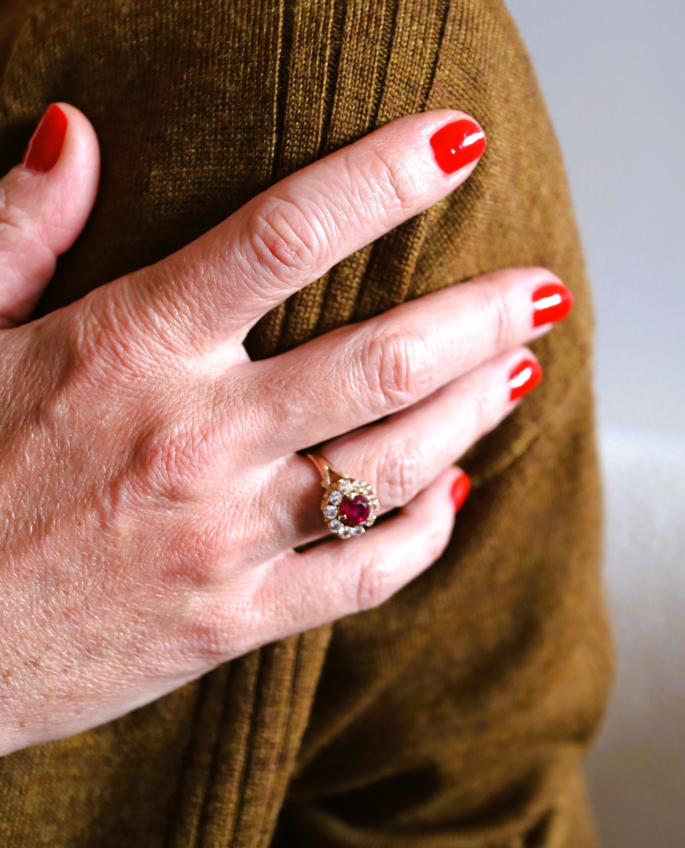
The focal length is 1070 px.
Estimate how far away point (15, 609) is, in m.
0.20
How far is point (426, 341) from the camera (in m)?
0.21
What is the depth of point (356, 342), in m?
0.21
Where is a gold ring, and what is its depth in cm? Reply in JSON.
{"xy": [345, 500], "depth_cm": 21.1}
